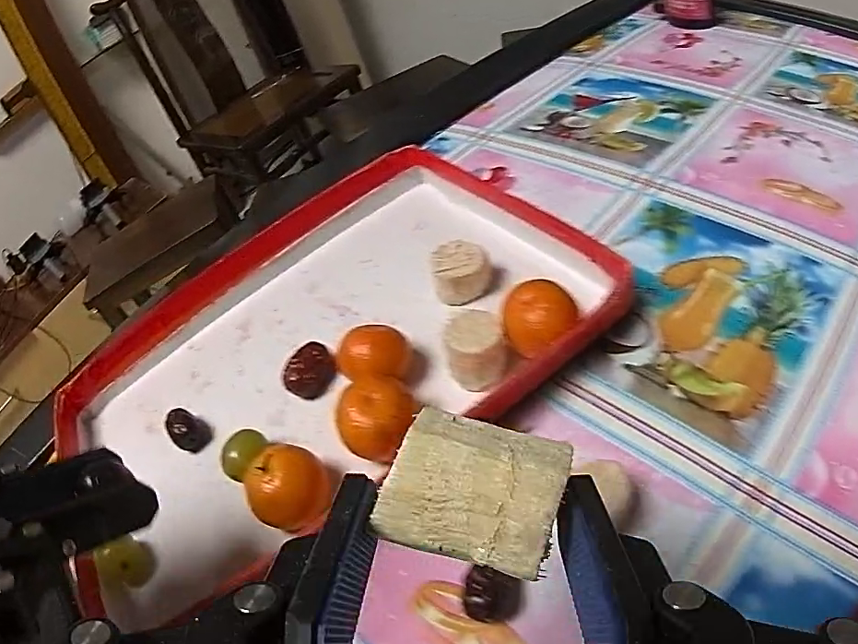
What translation vector, in m, points from the camera to the tangerine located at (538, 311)? Axes: x right, y down, z forward. Answer: (0.032, -0.014, 0.242)
